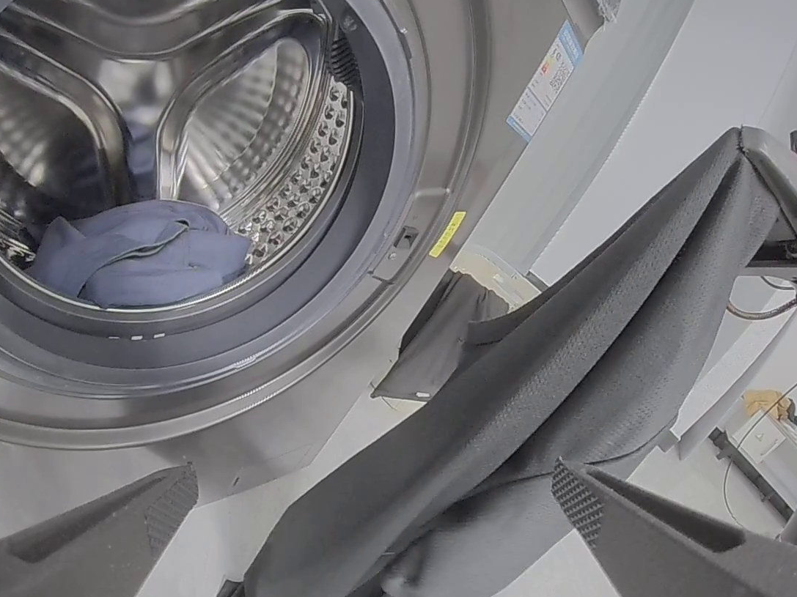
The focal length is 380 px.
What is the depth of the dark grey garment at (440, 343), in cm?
70.5
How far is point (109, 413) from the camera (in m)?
0.265
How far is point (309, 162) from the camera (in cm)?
53.2
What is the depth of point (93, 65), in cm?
31.6
